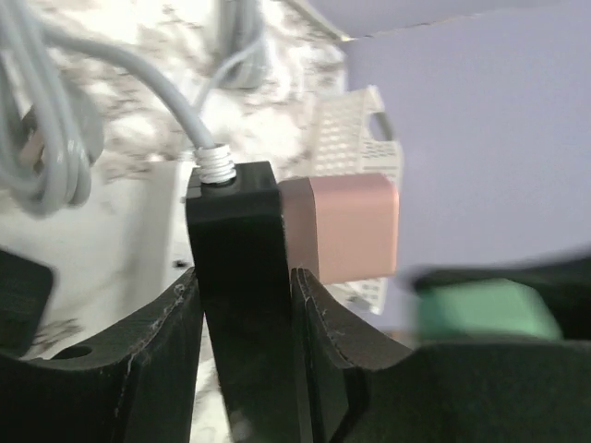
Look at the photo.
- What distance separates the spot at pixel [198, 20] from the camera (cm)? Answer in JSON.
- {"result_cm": 35.9}
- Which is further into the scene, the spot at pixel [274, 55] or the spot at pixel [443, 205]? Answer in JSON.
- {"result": "spot at pixel [443, 205]"}
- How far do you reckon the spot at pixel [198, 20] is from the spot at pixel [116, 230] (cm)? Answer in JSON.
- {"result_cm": 20.9}
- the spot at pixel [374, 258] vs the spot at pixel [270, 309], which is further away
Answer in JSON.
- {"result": "spot at pixel [374, 258]"}
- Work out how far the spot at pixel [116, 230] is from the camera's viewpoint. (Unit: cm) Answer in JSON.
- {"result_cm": 28.1}
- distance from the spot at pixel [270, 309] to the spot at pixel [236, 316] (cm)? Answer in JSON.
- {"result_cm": 1.2}
